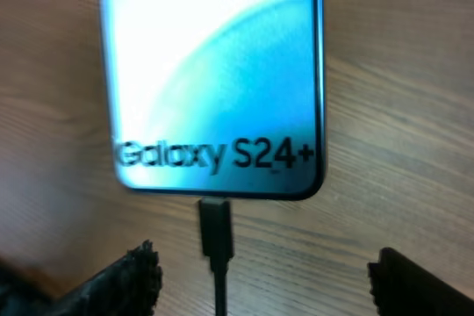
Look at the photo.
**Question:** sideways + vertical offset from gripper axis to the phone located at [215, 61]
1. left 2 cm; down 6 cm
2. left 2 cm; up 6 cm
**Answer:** 2. left 2 cm; up 6 cm

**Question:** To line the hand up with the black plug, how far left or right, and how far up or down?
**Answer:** left 2 cm; up 1 cm

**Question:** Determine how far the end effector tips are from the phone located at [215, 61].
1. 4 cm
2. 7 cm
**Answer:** 2. 7 cm

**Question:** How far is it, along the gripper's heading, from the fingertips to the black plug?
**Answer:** 1 cm

